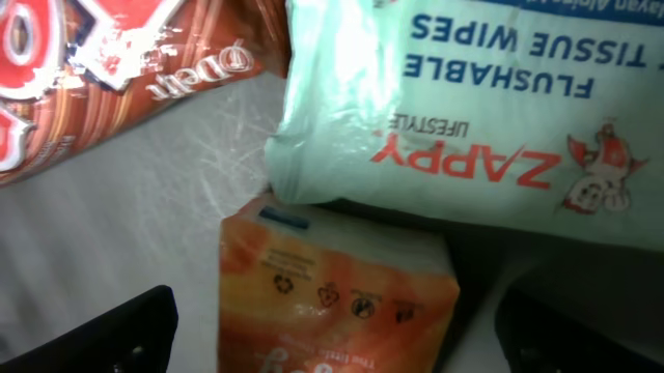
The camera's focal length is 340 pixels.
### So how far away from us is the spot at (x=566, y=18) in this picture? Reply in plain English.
Close to 5.6 centimeters.

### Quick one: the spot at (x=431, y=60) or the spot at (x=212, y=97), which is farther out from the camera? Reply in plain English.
Looks like the spot at (x=212, y=97).

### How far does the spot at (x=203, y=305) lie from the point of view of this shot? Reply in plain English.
Estimated at 12.1 centimeters.

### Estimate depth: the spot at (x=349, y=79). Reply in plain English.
6.5 centimeters or so.

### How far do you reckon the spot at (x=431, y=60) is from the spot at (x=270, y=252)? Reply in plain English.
Around 5.0 centimeters, point to point.

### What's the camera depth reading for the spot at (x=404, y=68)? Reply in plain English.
The depth is 6.2 centimeters.

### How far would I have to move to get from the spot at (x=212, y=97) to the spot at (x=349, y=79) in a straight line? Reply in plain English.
4.8 centimeters or so.

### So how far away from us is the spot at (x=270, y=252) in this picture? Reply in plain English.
About 7.4 centimeters from the camera.

